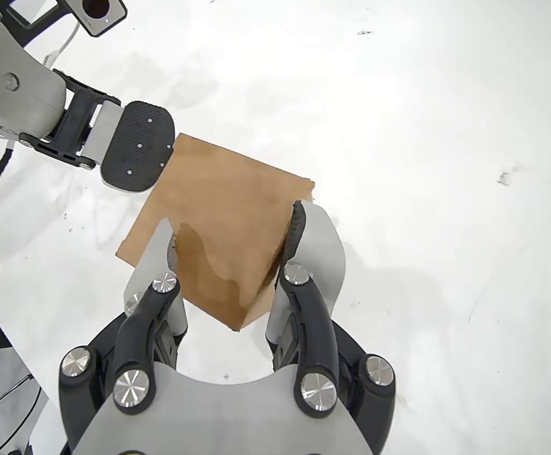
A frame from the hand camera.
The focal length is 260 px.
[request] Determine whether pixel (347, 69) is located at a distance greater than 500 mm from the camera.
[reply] No.
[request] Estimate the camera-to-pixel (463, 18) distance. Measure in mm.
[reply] Approx. 205 mm.
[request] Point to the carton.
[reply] (228, 208)
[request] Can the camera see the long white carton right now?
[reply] No.
